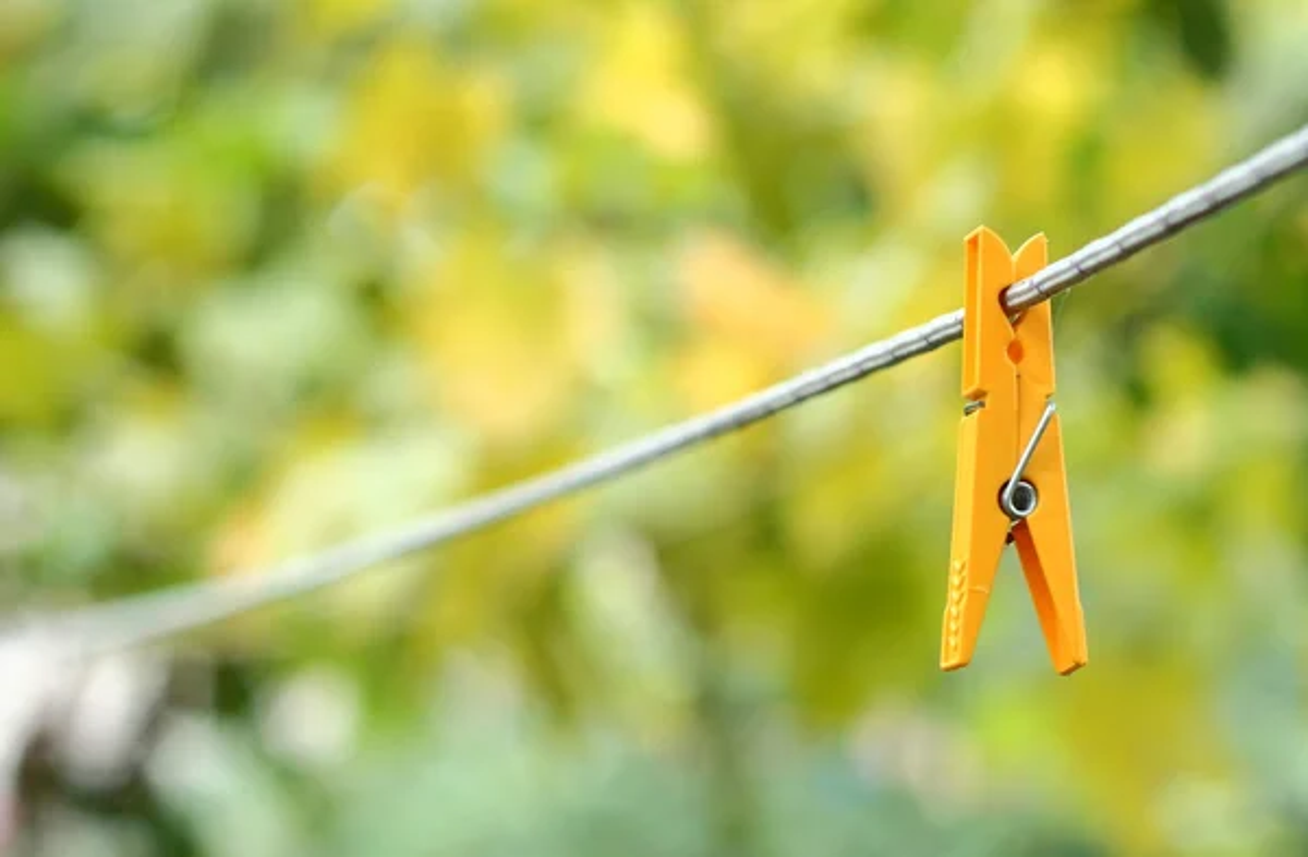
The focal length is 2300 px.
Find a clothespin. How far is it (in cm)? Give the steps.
Location: (1010, 463)
Opposite edges: (997, 236), (1062, 672)
Apparent size = sqrt((1062 - 997)^2 + (672 - 236)^2) = 441 px
Real size: about 7.1 cm
Depth = focal length * real size / apparent size = 2300 * 7.1 / 441 = 37.0 cm
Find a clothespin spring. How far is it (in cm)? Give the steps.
Location: (1019, 487)
Opposite edges: (1012, 520), (1049, 400)
Apparent size = sqrt((1049 - 1012)^2 + (520 - 400)^2) = 126 px
Real size: about 2.0 cm
Depth = focal length * real size / apparent size = 2300 * 2.0 / 126 = 36.5 cm
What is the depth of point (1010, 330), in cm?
37.2
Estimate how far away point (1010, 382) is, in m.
0.37
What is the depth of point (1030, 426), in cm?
37.4
